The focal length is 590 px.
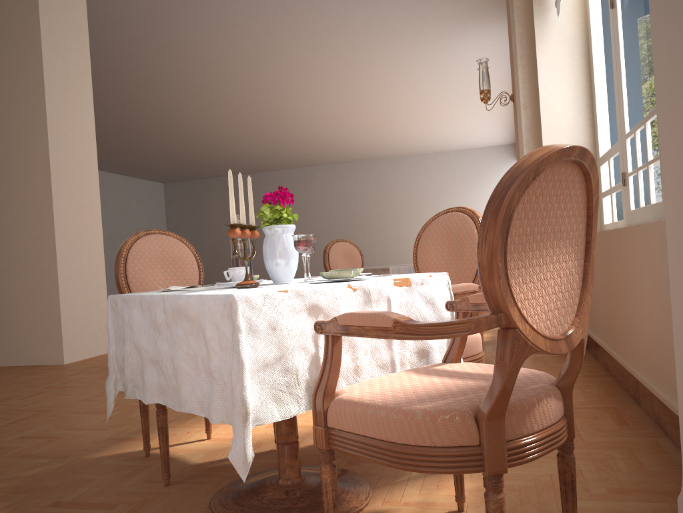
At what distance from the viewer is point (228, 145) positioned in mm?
15635

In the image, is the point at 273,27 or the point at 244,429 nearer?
the point at 244,429

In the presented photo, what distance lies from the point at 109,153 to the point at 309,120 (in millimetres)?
5785

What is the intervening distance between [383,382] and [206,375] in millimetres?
434

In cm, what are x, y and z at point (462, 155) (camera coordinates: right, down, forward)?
(381, -341, 1864)

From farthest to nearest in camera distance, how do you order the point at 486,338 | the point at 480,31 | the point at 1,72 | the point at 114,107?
1. the point at 114,107
2. the point at 480,31
3. the point at 1,72
4. the point at 486,338

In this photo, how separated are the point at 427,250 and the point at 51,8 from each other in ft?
15.5

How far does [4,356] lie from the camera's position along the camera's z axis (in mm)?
5394

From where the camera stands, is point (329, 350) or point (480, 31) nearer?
point (329, 350)

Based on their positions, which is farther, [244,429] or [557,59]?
[557,59]

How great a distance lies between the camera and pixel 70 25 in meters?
5.61

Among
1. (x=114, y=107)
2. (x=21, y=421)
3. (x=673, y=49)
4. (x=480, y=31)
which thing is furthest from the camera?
(x=114, y=107)

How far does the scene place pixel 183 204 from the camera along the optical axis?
2115 centimetres

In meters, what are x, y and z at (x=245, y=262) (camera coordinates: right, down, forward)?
(-0.26, 0.00, 1.63)

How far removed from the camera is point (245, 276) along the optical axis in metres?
1.64

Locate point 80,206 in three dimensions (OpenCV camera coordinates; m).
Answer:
(-2.46, -0.54, 5.57)

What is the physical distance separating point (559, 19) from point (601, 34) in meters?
0.55

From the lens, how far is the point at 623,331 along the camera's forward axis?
288 centimetres

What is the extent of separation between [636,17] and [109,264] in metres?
17.4

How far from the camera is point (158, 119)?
41.0 ft

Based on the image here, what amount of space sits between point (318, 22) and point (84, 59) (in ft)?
11.2

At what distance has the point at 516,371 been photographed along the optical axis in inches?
43.4

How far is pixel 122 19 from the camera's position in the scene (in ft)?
24.7
